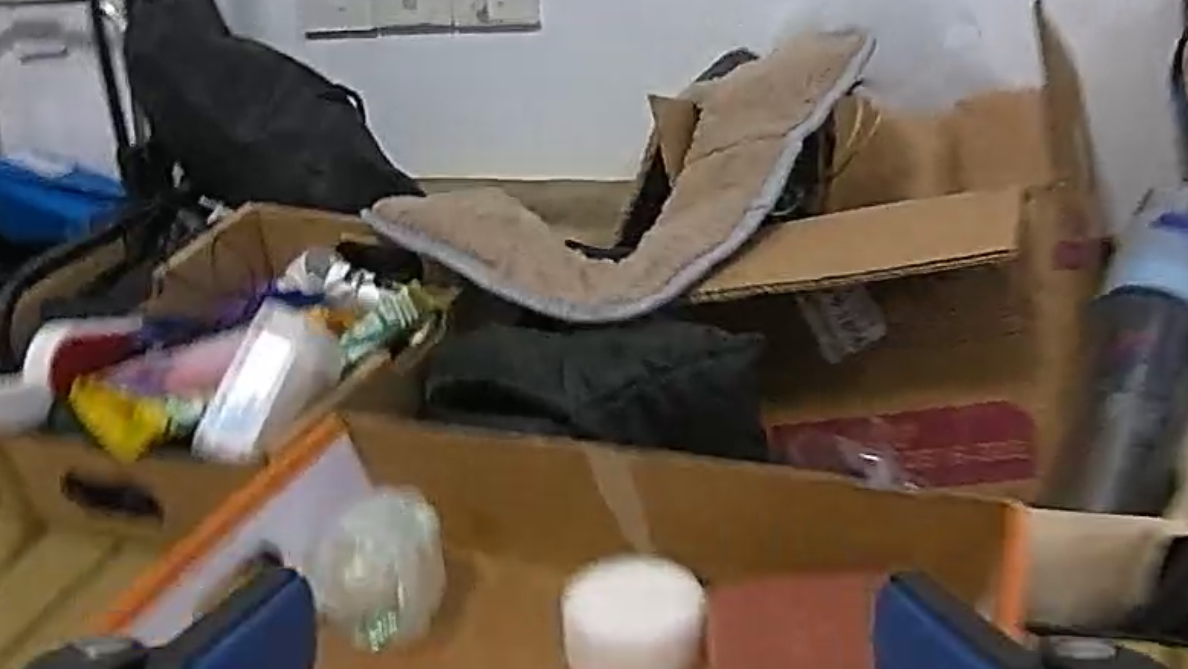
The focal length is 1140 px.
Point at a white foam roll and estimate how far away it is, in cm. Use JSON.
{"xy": [634, 616], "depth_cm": 44.8}
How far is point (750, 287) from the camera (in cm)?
57.5
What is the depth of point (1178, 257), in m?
0.569
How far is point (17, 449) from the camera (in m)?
0.559
